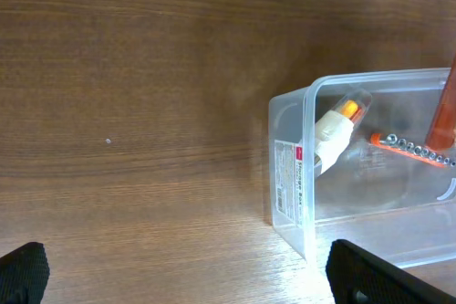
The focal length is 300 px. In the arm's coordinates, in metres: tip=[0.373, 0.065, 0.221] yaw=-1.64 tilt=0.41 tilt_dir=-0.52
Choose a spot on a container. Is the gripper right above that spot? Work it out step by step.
Container: pixel (386, 202)
Going straight down, the gripper lands at: (148, 164)
Gap right in the image ≈ 0.316 m
Gap up in the image ≈ -0.055 m
Image right, in the arm's axes = (cos(yaw), sin(yaw)) = (cos(-1.64), sin(-1.64)) = (-0.069, -0.998)
Image up, in the arm's axes = (-sin(yaw), cos(yaw)) = (0.998, -0.069)
Move = gap right × image right + gap up × image up = 0.316 × (-0.069, -0.998) + (-0.055) × (0.998, -0.069) = (-0.077, -0.312) m
Goal = tip + move = (0.373, 0.065) + (-0.077, -0.312) = (0.296, -0.247) m
Length of the move = √((-0.077)² + (-0.312)²) = 0.321 m
Lined up (within 0.02 m)? 0.321 ≥ 0.02, so no
